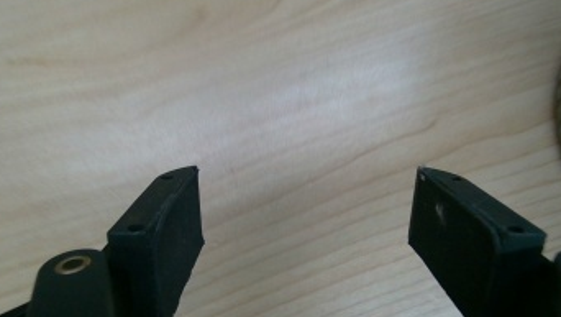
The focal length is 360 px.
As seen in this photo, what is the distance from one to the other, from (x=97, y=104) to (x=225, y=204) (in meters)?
0.080

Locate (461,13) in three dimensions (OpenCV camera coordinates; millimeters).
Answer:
(99, -79, 200)

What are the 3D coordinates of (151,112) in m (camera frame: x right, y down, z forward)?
(-0.063, -0.022, 0.172)

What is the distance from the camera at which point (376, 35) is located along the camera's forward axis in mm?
193

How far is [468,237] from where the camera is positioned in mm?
79

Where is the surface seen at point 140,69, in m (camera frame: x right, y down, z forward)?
(-0.070, -0.044, 0.177)

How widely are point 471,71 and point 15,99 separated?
0.231 meters

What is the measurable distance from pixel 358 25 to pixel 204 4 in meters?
0.083

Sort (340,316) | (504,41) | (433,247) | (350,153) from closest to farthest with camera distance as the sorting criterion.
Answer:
(433,247)
(340,316)
(350,153)
(504,41)

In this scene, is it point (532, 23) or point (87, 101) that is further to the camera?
point (532, 23)

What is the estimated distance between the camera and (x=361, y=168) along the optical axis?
0.173 meters

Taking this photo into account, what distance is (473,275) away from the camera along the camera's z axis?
7.7cm

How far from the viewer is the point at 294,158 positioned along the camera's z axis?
0.172 metres

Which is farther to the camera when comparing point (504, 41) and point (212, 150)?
point (504, 41)

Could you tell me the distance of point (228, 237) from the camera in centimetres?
16.0

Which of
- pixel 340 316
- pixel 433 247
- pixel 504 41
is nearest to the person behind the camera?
pixel 433 247

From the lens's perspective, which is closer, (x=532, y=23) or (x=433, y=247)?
(x=433, y=247)

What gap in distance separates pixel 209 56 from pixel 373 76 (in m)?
0.085

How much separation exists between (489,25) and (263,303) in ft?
0.618

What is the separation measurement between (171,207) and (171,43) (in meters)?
0.127

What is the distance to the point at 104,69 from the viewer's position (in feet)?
0.577

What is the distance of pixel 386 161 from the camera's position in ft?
0.575

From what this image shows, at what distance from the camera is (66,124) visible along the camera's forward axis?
167mm
